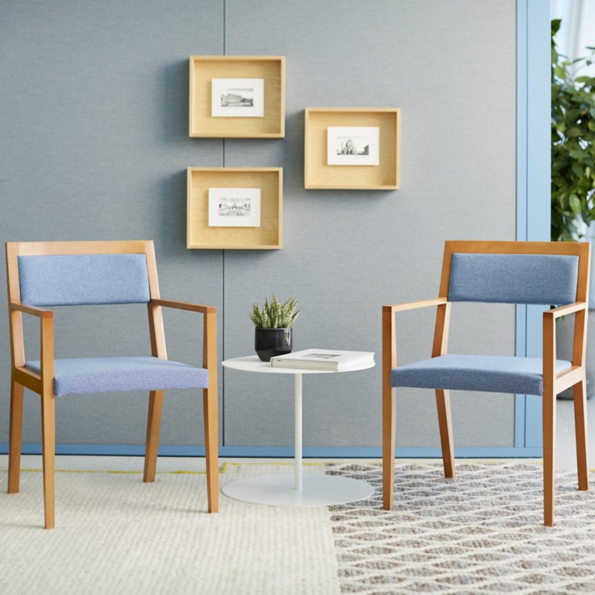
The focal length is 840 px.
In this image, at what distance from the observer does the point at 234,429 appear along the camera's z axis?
3395mm

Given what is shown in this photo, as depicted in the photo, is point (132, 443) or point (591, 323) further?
point (591, 323)

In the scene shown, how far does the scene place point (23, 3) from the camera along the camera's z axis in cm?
334

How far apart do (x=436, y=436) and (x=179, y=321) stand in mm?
1130

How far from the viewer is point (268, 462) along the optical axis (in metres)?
3.28

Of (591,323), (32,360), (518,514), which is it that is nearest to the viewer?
(518,514)

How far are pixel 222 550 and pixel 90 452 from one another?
4.37 ft

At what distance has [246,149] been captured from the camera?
336 cm

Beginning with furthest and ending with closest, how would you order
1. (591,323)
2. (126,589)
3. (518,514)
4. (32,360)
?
(591,323) > (32,360) > (518,514) > (126,589)

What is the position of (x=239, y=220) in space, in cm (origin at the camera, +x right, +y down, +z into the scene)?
(-23, -30, 334)

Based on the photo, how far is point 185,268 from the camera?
3369mm

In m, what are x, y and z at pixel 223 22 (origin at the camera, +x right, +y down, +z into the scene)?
(-0.29, -1.09, 3.34)

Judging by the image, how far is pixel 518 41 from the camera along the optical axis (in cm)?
333

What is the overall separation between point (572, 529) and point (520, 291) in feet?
2.83

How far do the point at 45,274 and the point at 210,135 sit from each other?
881mm

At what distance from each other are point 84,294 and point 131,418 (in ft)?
2.28

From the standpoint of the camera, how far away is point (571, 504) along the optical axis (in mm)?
2672

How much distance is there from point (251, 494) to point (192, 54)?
5.69 ft

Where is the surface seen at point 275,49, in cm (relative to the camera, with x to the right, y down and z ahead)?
(-9, -98, 334)

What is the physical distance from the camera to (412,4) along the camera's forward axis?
10.9ft

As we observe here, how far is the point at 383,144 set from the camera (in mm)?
3336

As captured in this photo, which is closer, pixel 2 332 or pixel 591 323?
pixel 2 332
